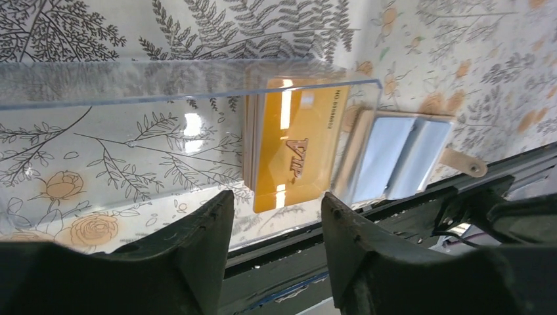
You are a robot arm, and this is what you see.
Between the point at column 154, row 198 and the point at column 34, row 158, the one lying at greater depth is the point at column 154, row 198.
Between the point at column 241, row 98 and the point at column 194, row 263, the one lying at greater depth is the point at column 241, row 98.
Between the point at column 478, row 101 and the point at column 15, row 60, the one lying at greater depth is the point at column 478, row 101.
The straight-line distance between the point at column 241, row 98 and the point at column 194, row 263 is 0.129 metres.
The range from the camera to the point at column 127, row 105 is 0.156 metres.
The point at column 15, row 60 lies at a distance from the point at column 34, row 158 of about 0.050 metres.
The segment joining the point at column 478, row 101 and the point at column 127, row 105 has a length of 0.371 metres.
